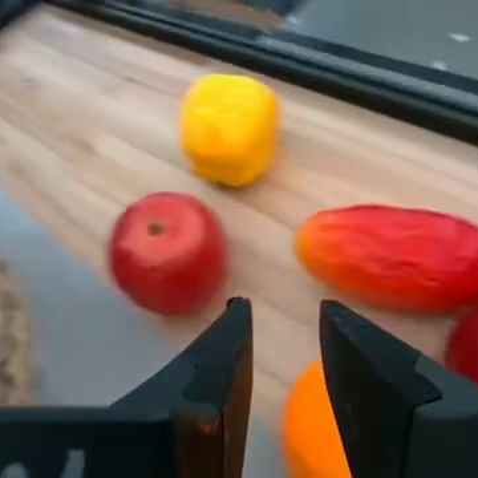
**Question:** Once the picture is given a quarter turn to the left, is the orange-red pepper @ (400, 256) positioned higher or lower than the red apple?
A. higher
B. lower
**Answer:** A.

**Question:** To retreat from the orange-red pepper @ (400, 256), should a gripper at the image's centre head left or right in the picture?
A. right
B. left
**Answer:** B.

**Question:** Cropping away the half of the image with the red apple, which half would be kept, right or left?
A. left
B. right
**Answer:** B.

